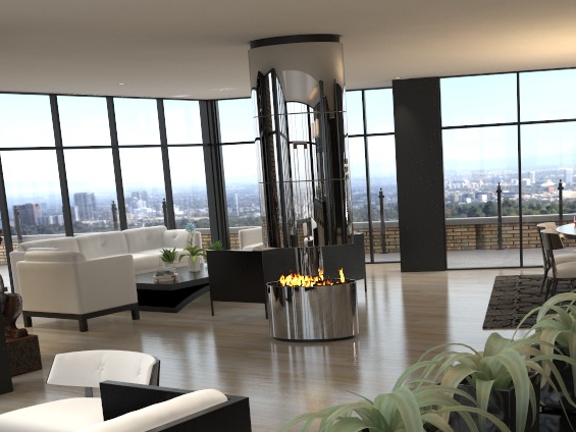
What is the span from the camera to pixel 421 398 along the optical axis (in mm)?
1389

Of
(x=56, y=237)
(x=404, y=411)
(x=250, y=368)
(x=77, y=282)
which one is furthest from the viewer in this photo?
(x=56, y=237)

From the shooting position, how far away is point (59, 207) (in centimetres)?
1276

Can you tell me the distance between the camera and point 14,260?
38.9 ft

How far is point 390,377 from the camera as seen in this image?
6.75 m

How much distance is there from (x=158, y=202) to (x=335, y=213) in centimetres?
642

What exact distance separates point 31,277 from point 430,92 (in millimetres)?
6038

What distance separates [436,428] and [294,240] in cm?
693

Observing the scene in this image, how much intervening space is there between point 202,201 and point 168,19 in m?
8.00

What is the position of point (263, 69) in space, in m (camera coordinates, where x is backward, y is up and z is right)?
(-8.33, 1.28, -0.20)

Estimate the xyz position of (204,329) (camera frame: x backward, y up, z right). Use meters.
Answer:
(-9.46, -1.19, -0.87)

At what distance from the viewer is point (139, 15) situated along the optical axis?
22.5 feet

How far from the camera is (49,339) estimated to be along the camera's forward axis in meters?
9.49

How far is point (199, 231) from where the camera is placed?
48.9 feet

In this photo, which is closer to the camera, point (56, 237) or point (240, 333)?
point (240, 333)

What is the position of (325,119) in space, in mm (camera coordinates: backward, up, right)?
(-8208, 841, 343)

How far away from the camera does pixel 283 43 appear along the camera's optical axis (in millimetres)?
8225

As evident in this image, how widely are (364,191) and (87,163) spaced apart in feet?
14.0

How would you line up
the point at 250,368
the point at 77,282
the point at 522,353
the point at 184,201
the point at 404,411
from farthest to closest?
the point at 184,201 → the point at 77,282 → the point at 250,368 → the point at 522,353 → the point at 404,411

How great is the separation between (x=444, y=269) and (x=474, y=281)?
133 centimetres

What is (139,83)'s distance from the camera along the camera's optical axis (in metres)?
11.8

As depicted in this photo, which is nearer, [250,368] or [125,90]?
[250,368]

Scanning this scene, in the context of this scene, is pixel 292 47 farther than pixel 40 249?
No
